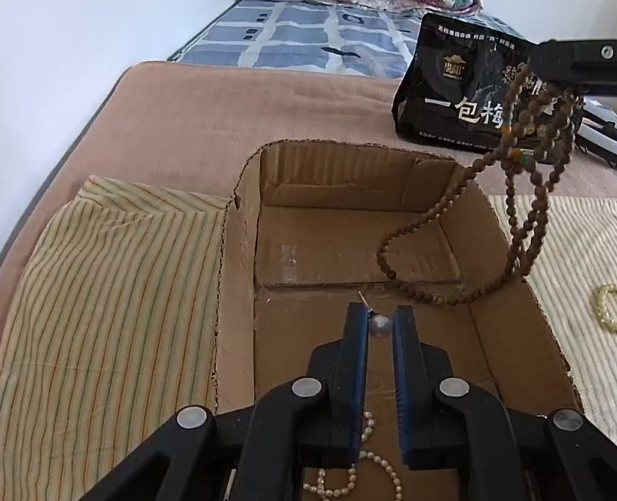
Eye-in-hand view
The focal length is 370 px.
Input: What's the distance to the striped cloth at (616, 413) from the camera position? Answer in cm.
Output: Somewhere near 18.6 cm.
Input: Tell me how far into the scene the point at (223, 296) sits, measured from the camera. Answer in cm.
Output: Its depth is about 18.3 cm.
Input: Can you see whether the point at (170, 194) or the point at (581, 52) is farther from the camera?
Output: The point at (170, 194) is further away.
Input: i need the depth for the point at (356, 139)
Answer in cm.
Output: Estimated at 39.5 cm.
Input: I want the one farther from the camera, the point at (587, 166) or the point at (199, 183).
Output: My answer is the point at (587, 166).
